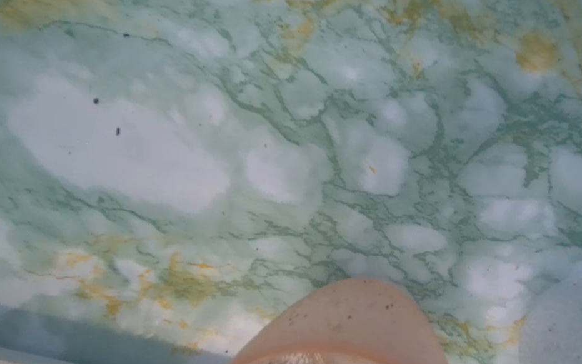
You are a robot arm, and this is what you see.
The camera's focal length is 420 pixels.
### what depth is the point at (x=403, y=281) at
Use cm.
16.3

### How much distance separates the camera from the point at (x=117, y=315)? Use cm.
20.1

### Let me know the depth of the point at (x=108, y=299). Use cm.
20.1

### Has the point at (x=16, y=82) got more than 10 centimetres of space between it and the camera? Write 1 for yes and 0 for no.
1

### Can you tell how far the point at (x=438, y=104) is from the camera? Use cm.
15.2

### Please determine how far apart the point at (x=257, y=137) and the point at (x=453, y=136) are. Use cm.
7.5

